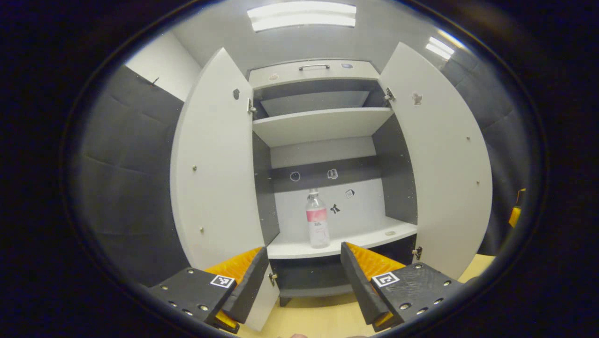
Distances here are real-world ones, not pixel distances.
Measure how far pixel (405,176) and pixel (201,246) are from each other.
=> 23.7 inches.
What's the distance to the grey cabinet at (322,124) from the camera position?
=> 21.1 inches.
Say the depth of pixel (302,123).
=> 20.4 inches.
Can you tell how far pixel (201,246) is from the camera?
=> 6.3 inches.
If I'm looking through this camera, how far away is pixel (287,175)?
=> 27.0 inches.
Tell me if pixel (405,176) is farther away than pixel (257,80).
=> No.
